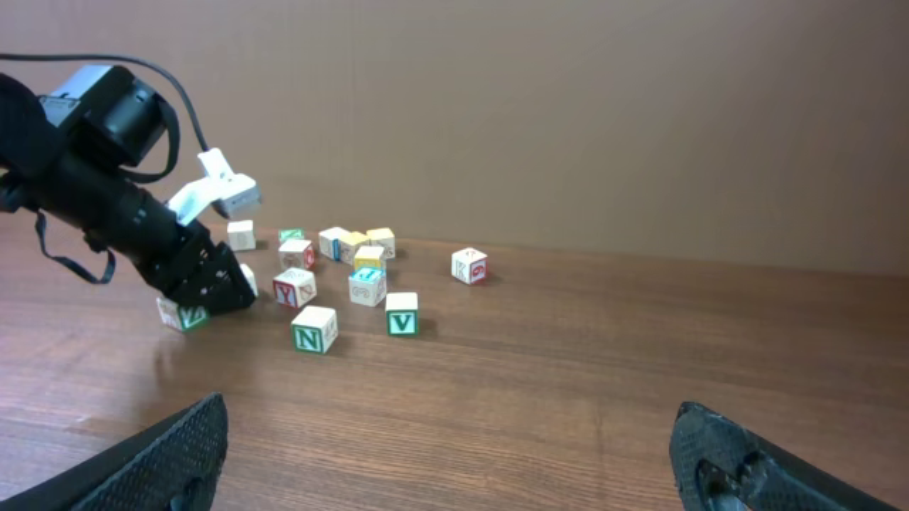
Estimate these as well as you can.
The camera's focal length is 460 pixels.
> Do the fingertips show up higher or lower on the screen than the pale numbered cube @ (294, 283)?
lower
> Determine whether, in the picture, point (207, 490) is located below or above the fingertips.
below
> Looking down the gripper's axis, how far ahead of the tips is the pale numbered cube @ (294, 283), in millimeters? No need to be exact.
about 346 mm
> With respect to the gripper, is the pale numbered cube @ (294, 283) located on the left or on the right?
left
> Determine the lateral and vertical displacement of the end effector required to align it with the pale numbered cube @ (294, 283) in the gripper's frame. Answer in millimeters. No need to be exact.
left by 162 mm; down by 153 mm
